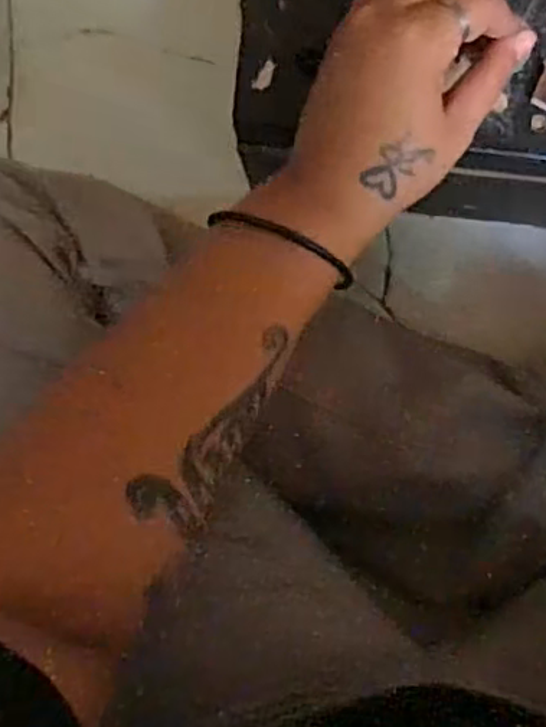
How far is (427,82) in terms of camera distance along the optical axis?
29.8 centimetres

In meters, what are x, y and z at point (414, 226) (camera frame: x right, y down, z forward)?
(0.092, -0.088, 0.499)

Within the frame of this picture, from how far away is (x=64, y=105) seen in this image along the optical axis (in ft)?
1.685

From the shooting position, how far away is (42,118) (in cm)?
51.4

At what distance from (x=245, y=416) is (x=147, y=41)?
0.999 feet

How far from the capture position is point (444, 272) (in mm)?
495

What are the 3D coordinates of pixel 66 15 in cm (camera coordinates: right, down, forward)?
(-12.0, -21.4, 51.1)

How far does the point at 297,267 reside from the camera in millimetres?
324

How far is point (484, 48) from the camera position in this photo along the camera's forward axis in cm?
31.6

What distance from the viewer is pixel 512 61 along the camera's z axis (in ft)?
1.056

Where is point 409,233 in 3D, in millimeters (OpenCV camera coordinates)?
(89, -83, 498)

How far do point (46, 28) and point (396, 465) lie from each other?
0.339 m

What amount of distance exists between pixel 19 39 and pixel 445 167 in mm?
313

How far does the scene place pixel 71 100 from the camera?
51.3 cm

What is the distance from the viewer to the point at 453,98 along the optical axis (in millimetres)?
319
